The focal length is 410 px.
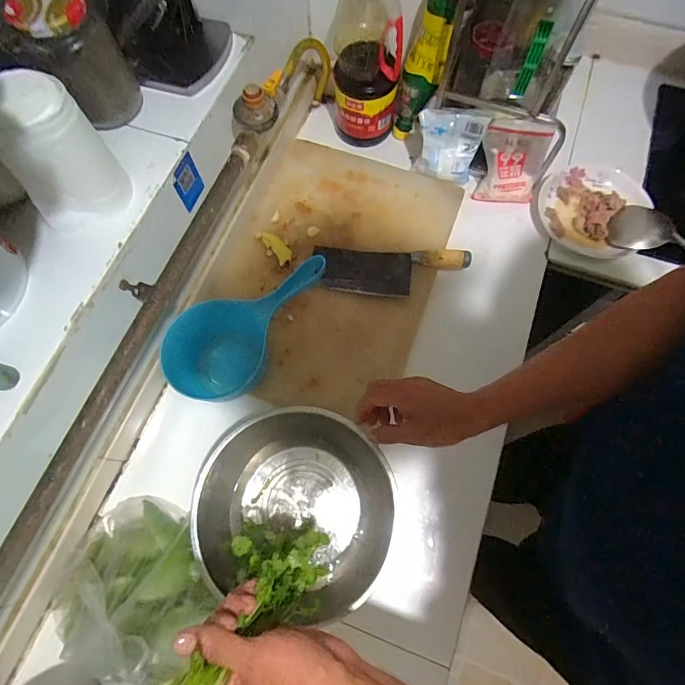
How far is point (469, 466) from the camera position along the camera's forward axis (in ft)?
2.005

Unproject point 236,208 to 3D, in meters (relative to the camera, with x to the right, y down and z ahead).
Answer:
(-0.184, -0.232, 0.717)

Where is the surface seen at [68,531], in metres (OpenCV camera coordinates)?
(-0.375, 0.258, 0.566)

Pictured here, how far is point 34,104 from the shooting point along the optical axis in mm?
394

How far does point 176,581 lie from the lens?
53.9 centimetres

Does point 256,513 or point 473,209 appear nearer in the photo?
point 256,513

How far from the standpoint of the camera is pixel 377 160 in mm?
804

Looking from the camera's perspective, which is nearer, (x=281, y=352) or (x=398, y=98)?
(x=281, y=352)

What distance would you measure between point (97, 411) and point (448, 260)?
545mm

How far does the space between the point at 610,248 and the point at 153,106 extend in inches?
30.05

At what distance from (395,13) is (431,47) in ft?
0.284

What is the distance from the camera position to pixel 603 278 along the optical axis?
74.3 centimetres

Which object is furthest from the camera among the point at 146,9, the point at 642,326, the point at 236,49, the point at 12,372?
the point at 236,49

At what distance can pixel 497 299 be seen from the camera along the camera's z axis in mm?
727

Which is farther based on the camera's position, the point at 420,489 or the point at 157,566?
the point at 420,489

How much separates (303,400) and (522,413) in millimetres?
323

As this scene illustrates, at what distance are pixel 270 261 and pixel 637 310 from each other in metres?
0.524

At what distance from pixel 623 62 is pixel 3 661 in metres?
1.493

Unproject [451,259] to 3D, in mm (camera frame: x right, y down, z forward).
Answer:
(181, -138, 687)

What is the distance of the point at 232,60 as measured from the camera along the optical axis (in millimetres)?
582

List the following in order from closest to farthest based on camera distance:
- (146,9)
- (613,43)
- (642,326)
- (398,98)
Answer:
(642,326) → (146,9) → (398,98) → (613,43)

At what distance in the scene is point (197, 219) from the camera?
1.701 feet

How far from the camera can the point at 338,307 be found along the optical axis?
0.681 meters
